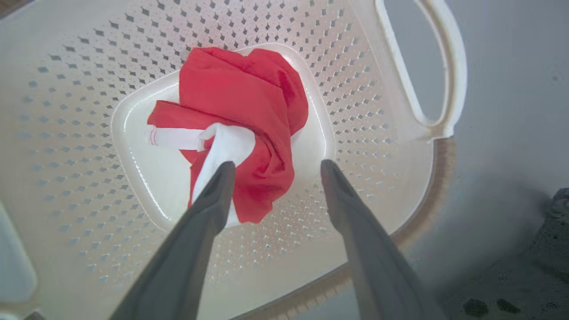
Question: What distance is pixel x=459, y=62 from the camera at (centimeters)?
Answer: About 13.5 centimeters from the camera.

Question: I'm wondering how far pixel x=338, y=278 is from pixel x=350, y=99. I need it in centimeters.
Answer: That's roughly 18.3 centimeters.

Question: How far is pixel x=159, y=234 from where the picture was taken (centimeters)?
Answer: About 24.1 centimeters from the camera.

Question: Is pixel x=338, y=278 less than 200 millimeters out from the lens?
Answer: yep

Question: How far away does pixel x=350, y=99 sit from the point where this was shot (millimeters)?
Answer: I'd say 247 millimeters.

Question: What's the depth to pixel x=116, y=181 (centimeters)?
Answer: 22.6 centimeters from the camera.

